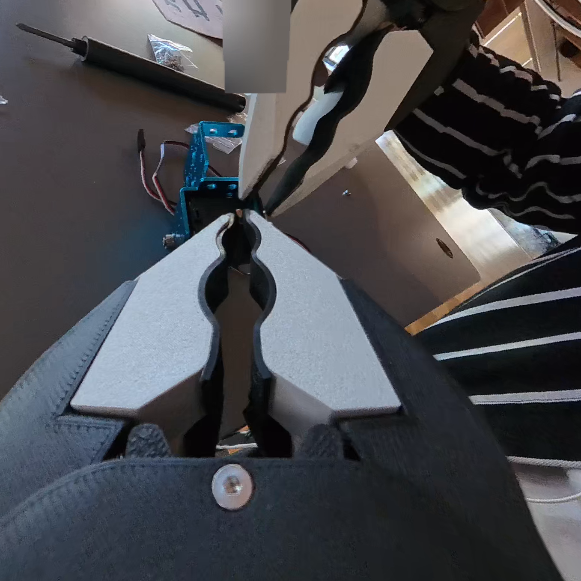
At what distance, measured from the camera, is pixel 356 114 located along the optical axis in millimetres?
146

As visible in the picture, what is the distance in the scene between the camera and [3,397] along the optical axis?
104 mm

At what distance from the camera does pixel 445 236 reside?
586mm

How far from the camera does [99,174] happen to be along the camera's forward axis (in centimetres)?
16.9

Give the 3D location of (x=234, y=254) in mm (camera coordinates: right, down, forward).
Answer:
(-22, -14, 129)

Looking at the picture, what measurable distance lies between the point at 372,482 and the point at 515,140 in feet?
1.044

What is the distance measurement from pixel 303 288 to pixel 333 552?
0.185 ft

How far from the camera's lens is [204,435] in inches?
5.74

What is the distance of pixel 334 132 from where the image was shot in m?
0.145

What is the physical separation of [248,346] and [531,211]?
275 mm

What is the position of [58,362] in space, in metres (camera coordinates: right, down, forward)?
(-0.050, 0.015, 0.070)

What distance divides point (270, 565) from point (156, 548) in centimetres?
1.5

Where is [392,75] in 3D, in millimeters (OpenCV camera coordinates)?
(44, -95, 147)

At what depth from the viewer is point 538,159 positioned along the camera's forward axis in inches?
11.30

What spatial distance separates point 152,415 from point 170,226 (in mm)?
144

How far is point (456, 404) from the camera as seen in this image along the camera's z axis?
73 mm

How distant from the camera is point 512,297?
0.870ft
